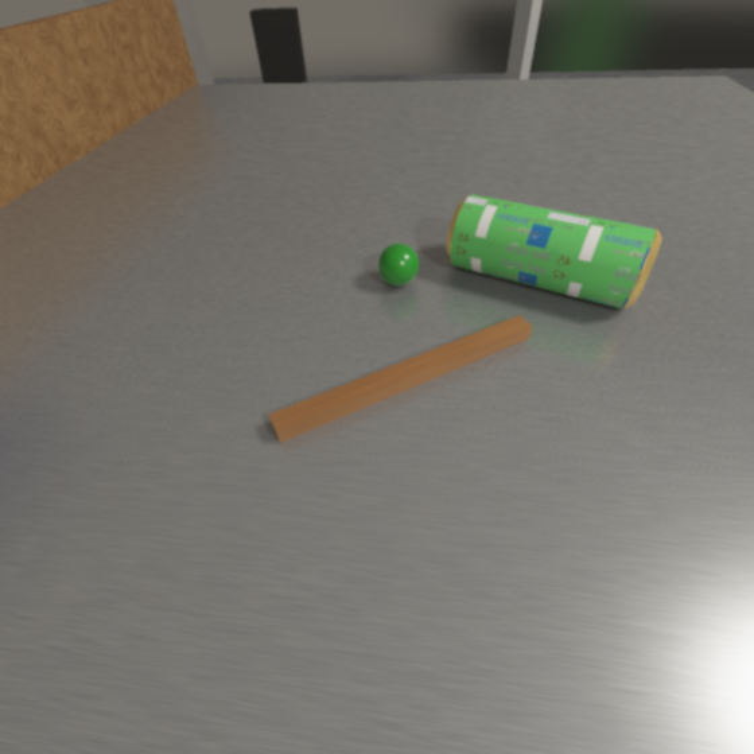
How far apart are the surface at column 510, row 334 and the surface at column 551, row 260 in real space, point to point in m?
0.062 m
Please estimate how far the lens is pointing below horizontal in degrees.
47°
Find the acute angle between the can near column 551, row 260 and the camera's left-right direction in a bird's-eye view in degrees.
30°
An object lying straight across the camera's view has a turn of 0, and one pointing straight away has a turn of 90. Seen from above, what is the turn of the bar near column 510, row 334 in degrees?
27°
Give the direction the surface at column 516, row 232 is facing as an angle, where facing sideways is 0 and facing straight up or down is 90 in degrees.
44°
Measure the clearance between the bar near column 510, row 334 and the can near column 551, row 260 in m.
0.037 m
